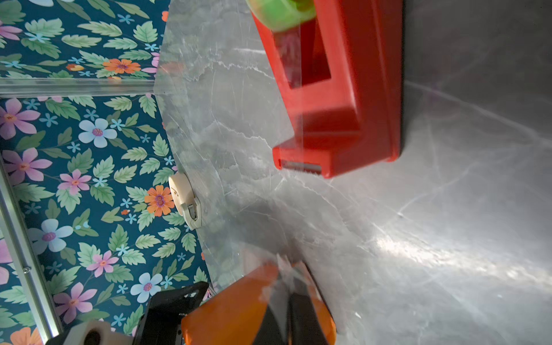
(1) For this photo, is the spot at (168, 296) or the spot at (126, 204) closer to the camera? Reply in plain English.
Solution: The spot at (168, 296), I think.
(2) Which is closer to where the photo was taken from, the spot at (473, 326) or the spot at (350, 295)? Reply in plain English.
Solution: The spot at (473, 326) is closer.
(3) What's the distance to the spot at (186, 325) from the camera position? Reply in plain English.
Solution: It's 22.6 centimeters away.
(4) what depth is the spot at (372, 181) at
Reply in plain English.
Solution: About 14.8 centimeters.
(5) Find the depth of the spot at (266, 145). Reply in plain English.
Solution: I'd estimate 24.1 centimeters.
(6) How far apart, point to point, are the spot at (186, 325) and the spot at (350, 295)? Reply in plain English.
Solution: The distance is about 19.2 centimeters.
